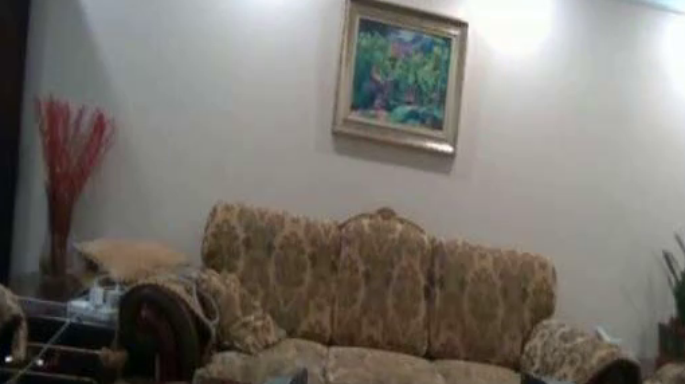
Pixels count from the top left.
Can I get the width of the framed painting in feet?
2.6 ft

Guess how far the framed painting is from the lens. I need it in feet.
9.2 ft

